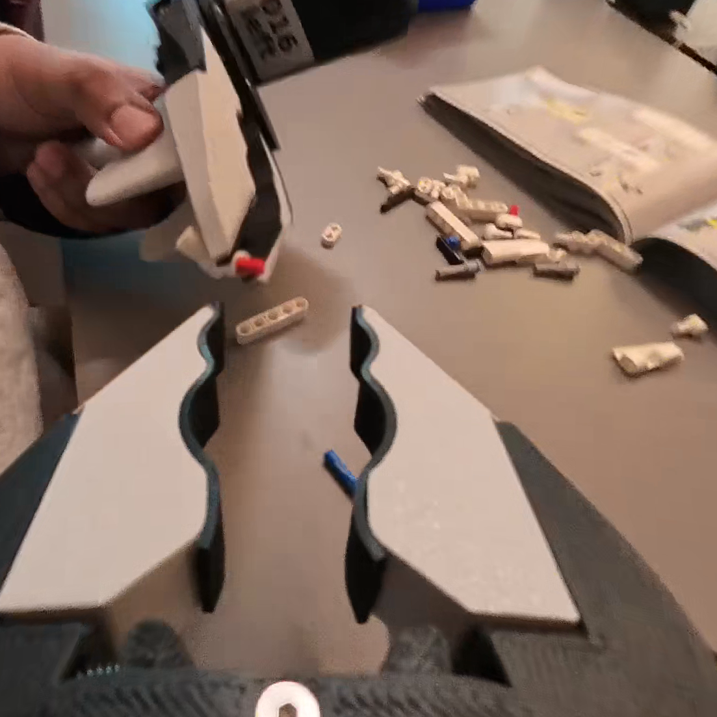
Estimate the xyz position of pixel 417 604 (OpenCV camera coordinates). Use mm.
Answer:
(7, 32, 70)

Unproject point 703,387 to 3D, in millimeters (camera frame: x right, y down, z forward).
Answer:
(164, 15, 283)

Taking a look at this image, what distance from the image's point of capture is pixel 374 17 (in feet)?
0.765

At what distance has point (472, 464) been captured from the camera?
8.7 centimetres

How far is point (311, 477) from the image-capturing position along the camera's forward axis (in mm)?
210

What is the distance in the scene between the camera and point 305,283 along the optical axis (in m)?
0.274

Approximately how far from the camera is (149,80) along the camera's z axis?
0.208 metres

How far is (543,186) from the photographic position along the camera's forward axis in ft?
1.176

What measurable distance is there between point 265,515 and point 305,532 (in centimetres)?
1.7

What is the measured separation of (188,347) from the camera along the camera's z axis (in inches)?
4.24

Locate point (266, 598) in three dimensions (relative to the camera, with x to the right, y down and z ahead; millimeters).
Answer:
(-34, 84, 179)

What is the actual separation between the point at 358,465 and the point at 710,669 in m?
0.159

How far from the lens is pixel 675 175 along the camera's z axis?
35.9 centimetres

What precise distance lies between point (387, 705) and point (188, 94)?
162mm

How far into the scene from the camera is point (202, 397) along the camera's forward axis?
0.324 ft

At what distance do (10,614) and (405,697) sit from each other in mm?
46

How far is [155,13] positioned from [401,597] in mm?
194
